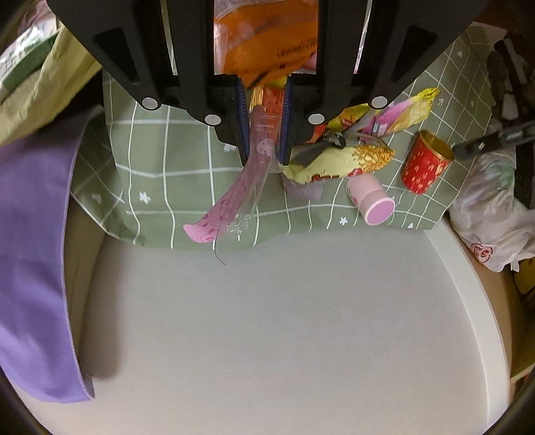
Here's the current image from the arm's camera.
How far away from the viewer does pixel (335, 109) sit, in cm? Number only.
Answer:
7.0
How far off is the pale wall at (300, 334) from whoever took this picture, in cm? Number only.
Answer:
19.7
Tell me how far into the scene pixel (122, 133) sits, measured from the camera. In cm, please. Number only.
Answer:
16.3
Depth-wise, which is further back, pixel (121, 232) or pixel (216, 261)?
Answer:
pixel (216, 261)
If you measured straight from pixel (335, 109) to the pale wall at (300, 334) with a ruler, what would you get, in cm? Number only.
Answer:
21.7
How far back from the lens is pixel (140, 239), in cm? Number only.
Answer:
20.1
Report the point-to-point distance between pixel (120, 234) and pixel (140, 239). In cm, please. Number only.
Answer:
2.7
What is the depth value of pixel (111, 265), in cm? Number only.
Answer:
19.9
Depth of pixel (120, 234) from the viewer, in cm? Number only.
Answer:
19.1
